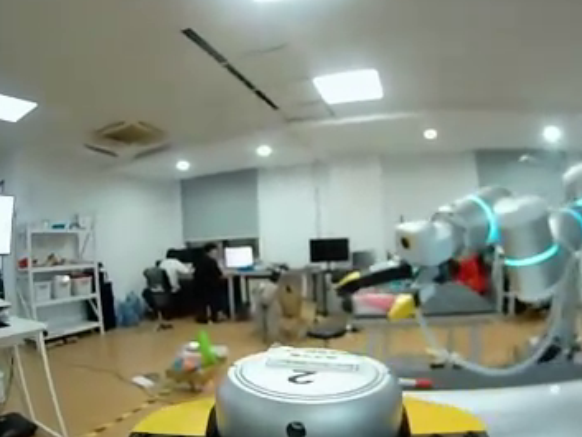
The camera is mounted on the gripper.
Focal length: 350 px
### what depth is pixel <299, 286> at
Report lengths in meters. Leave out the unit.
4.63

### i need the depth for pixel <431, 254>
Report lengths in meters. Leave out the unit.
0.52

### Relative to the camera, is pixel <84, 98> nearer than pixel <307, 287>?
Yes

